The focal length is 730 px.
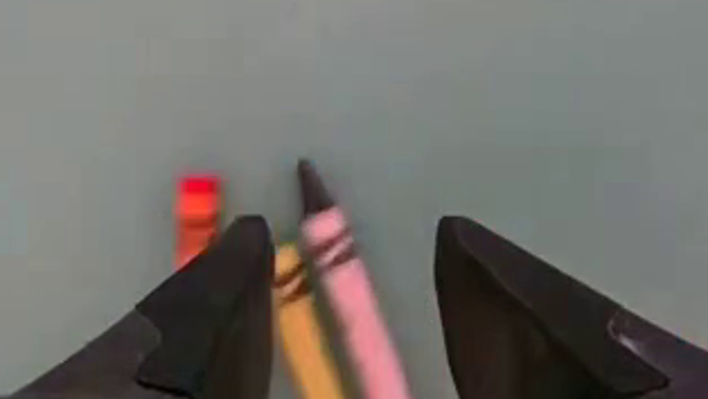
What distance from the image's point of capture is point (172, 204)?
0.15 m

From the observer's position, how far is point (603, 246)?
15.7 cm

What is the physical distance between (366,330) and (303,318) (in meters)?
0.01

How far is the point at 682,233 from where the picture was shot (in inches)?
6.19

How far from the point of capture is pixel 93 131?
0.15 m

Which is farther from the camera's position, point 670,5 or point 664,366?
point 670,5

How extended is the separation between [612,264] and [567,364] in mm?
94

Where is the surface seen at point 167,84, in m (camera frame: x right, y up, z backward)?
(-0.039, 0.024, -0.150)

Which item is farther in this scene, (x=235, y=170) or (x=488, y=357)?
(x=235, y=170)

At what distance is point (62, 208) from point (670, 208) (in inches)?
5.00

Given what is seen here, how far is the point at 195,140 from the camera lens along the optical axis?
15.1 centimetres

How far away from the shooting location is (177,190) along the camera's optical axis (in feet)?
0.50

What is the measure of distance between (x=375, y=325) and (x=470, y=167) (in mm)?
38

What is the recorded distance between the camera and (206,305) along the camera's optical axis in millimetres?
77

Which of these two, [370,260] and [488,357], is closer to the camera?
[488,357]

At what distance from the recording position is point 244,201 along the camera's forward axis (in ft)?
0.50

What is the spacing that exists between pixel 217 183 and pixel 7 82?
0.166 feet

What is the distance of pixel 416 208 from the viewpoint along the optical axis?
0.15 metres

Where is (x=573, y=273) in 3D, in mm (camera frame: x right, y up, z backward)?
(45, -15, -158)

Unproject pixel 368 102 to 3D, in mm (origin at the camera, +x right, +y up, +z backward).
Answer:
(3, 20, -152)

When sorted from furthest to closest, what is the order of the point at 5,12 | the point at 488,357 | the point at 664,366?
the point at 5,12, the point at 488,357, the point at 664,366

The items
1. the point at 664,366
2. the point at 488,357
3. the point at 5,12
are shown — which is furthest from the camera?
the point at 5,12

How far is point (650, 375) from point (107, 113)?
0.12 metres
